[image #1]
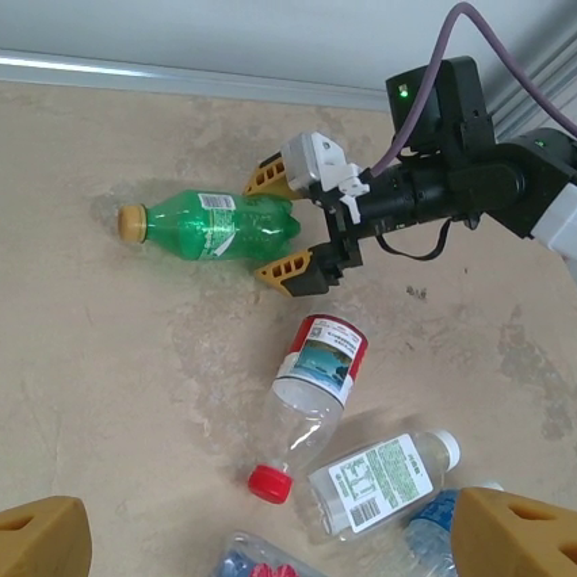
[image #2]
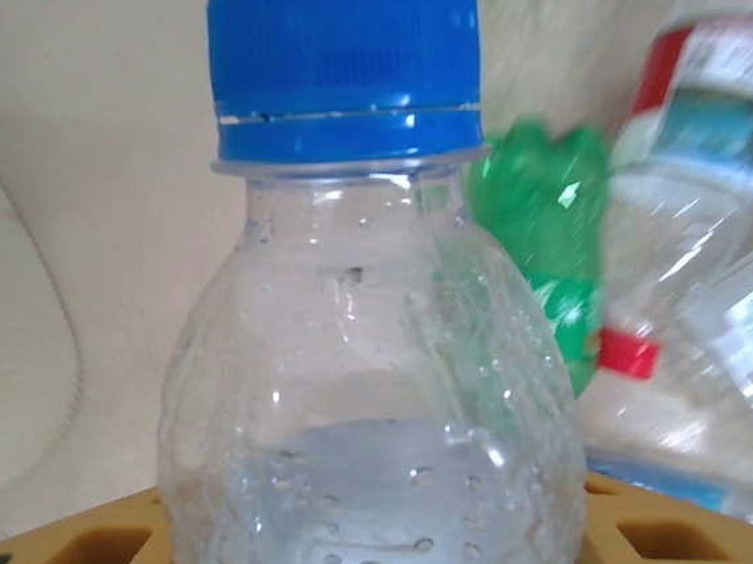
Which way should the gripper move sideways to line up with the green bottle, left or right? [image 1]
left
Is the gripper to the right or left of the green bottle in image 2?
left
